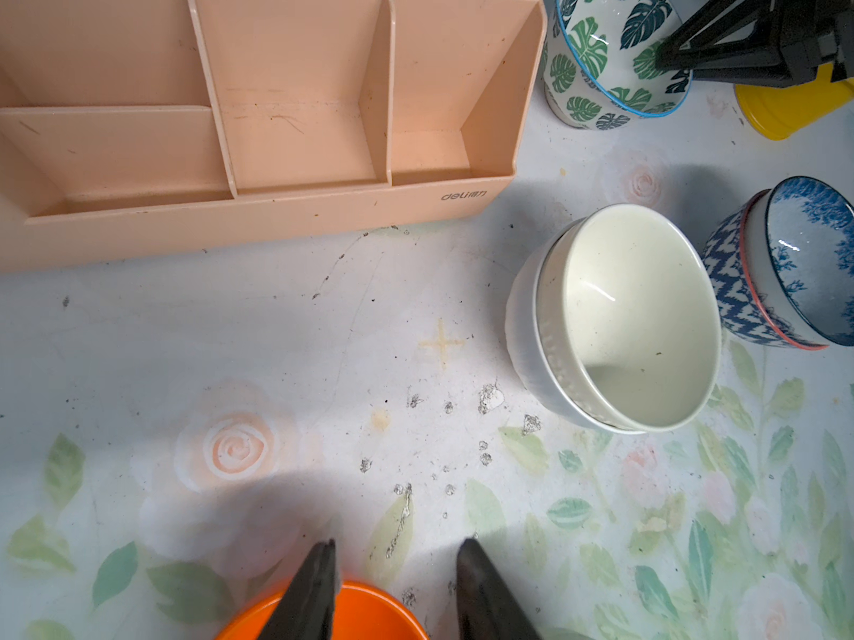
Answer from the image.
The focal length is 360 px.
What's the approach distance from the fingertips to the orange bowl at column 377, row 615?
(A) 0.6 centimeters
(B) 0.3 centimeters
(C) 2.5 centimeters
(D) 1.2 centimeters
(C) 2.5 centimeters
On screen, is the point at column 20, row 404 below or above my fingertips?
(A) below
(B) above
(B) above
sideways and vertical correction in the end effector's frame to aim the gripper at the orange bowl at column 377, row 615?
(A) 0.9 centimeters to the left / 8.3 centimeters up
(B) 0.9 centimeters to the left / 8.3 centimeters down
(B) 0.9 centimeters to the left / 8.3 centimeters down
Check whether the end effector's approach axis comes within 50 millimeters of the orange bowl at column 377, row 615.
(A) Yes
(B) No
(B) No
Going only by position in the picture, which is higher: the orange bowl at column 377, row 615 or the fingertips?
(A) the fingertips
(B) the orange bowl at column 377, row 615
(A) the fingertips
